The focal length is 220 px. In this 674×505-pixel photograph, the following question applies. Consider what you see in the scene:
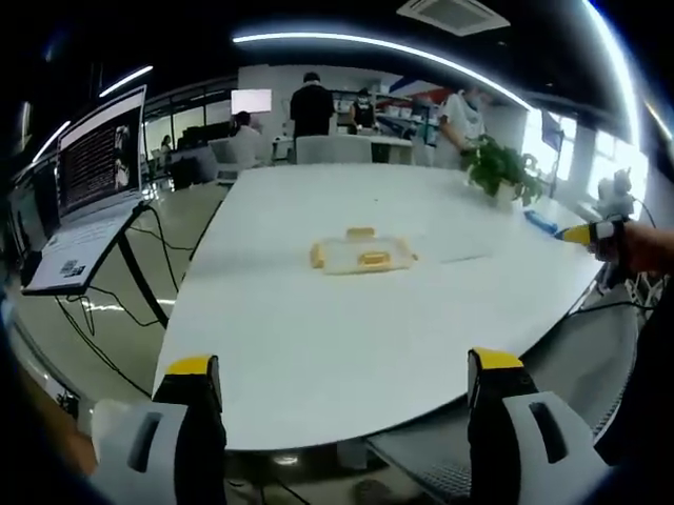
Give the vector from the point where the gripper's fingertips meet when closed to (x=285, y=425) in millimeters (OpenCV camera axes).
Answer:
(-58, 132, 51)

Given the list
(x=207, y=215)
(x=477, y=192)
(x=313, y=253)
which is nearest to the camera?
(x=313, y=253)

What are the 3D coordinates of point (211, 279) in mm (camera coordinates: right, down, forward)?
(-245, 51, 357)

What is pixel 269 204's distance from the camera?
648mm

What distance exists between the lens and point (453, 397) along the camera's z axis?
0.665 feet

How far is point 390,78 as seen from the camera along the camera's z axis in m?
4.041

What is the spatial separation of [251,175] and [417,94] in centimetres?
545.6

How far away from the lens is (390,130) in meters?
4.562

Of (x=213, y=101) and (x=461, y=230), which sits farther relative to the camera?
(x=213, y=101)

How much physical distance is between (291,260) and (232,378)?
0.815ft

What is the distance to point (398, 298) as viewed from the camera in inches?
13.65

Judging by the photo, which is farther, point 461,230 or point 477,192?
point 477,192

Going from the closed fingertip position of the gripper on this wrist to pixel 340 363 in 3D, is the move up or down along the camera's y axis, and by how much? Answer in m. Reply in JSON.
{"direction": "down", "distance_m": 0.086}

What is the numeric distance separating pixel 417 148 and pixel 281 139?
1.695 meters

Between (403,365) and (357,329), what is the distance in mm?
81

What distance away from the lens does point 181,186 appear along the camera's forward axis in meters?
3.120

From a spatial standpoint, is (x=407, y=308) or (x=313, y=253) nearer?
(x=407, y=308)

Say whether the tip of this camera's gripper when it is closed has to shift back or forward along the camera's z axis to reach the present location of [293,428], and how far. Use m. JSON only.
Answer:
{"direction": "forward", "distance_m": 0.049}

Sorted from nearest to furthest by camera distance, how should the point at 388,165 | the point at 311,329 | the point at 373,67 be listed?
the point at 311,329 → the point at 388,165 → the point at 373,67

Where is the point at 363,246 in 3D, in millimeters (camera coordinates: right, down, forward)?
(41, -11, 460)

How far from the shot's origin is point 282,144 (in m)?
2.658

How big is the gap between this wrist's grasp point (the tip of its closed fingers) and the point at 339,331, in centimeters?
17.4

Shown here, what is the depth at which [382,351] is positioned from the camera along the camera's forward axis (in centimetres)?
26.4

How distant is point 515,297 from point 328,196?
606 mm

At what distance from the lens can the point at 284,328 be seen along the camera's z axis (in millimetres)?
287

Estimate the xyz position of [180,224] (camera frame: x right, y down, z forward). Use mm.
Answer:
(-1987, -331, 2171)

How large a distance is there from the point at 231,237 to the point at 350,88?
5034 mm
